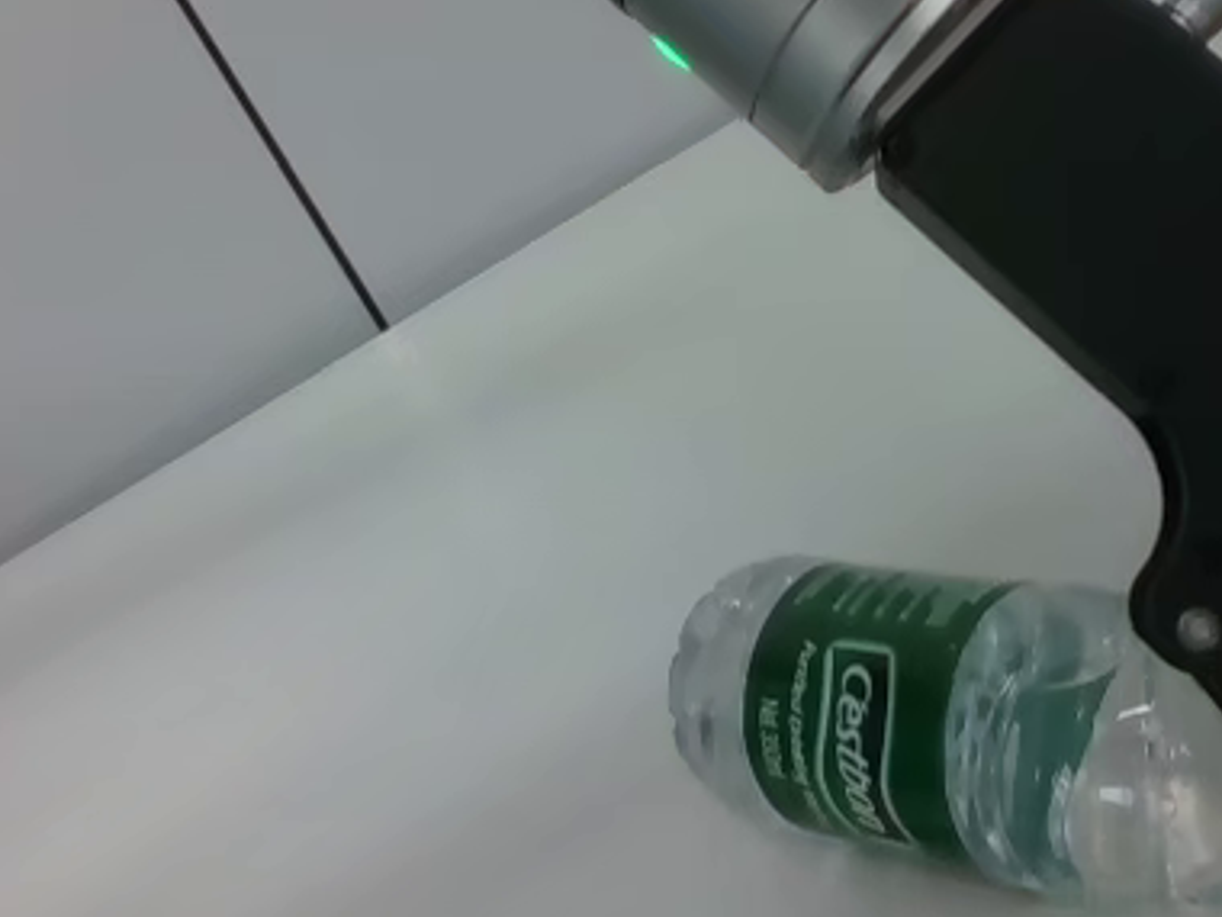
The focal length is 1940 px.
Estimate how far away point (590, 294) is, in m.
0.770
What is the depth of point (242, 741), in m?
0.596
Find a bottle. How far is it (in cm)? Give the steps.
Position in the image: (969, 722)
Endpoints: (994, 881), (1036, 588)
Size in the image = sqrt((1036 - 994)^2 + (881 - 588)^2) = 296 px
Physical size: about 5.7 cm
Depth = focal length * physical size / size in the image = 1940 * 5.7 / 296 = 37.4 cm
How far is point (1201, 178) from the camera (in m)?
0.247
